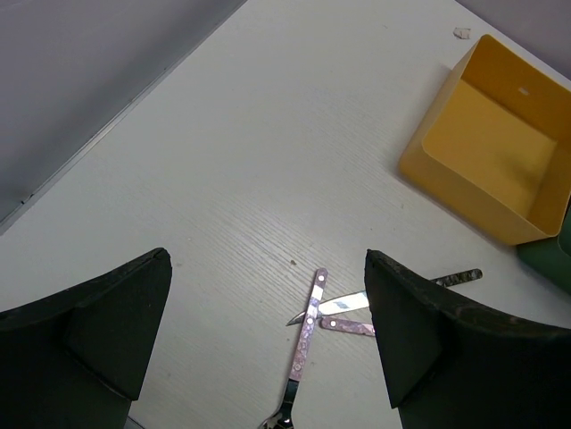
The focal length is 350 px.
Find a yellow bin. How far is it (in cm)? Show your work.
Location: (500, 143)
Endpoints: (461, 216), (553, 80)
Size in the image = √((553 - 461)² + (216 - 80)²) = 164 px
Real size ≈ 21.2 cm
Distance from the camera = focal length × real size / size in the image = 350 × 21.2 / 164 = 45.2 cm
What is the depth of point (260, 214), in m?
0.39
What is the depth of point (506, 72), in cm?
45.8
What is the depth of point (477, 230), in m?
0.43
